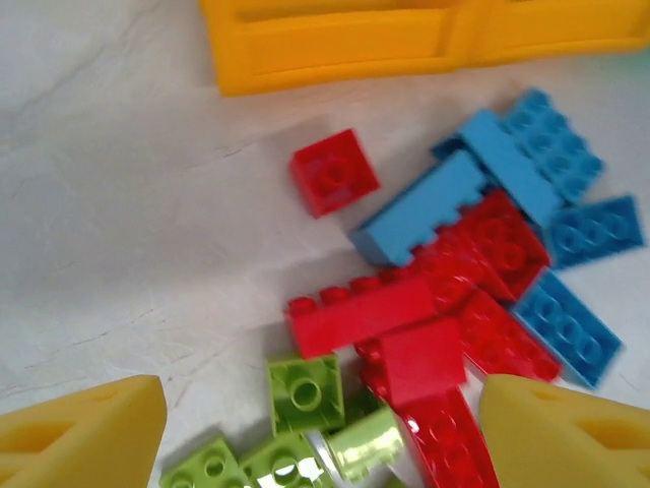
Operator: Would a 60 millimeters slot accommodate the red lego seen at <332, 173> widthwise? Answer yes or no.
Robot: Yes
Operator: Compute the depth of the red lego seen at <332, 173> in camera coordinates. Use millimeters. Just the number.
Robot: 185
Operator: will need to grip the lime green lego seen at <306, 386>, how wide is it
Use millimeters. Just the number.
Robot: 31
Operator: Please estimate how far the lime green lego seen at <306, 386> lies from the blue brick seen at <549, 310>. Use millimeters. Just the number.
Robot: 133
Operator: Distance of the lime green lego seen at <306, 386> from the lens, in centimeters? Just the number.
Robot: 17.7
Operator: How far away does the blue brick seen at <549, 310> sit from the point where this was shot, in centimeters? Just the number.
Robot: 20.7
